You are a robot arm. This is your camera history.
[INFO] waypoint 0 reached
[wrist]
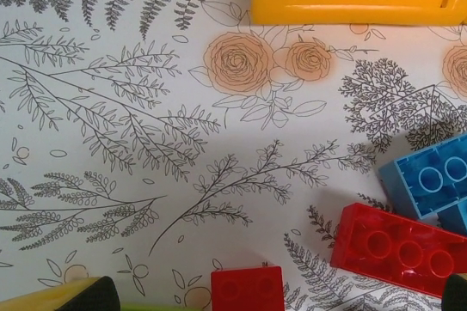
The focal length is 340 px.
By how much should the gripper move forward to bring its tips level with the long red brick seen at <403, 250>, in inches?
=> 2.3 in
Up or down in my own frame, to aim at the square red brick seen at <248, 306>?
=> Down
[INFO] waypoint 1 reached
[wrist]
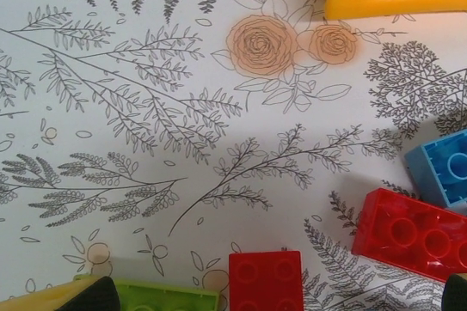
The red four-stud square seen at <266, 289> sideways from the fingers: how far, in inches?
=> Left: 0.2 in
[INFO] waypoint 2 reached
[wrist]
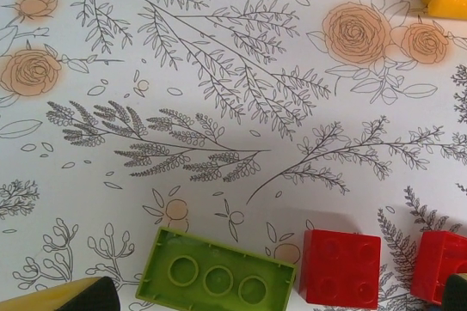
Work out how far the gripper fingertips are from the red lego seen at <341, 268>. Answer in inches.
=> 2.3 in
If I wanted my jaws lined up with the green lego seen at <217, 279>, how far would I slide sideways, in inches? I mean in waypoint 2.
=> Left: 1.1 in
